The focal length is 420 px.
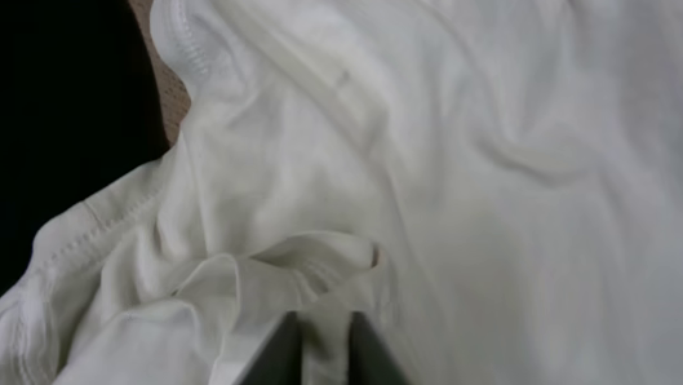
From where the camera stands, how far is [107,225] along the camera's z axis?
12.9 cm

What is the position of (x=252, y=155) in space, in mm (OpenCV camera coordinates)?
(-30, -13, 142)

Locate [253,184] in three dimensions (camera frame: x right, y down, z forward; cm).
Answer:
(-3.0, -0.3, 14.1)

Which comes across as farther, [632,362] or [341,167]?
[632,362]

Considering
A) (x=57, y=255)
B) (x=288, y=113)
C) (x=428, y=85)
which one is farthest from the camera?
(x=428, y=85)

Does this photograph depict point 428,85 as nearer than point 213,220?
No

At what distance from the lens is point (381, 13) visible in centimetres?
16.4

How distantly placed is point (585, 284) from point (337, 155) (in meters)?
0.132

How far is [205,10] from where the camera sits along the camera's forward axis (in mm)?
144

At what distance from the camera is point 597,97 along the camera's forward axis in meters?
0.200

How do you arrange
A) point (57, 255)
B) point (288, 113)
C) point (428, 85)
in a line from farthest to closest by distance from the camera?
point (428, 85) > point (288, 113) > point (57, 255)

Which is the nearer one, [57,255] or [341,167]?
[57,255]

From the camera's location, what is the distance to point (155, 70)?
0.559ft

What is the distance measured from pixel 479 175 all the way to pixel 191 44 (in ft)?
0.429

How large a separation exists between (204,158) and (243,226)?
0.026 metres

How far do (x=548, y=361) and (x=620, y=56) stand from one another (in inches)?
5.80

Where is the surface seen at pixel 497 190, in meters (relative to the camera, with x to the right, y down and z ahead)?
(0.070, -0.001, 0.190)

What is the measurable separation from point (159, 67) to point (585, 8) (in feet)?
0.652

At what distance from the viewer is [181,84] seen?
17.2cm

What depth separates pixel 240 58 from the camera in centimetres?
14.3

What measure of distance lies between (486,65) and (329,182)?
0.097m

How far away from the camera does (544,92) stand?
7.70 inches

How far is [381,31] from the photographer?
0.538 feet
